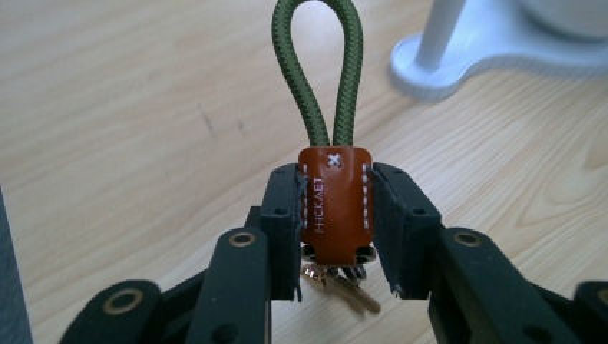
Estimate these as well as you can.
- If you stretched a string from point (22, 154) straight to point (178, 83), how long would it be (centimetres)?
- 12.7 centimetres
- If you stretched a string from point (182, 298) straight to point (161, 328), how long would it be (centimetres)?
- 0.8 centimetres
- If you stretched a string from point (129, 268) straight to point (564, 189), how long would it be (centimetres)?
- 28.7 centimetres
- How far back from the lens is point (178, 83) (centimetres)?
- 26.1 centimetres
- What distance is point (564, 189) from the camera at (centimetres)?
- 20.7 centimetres
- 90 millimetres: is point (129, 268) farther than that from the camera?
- yes
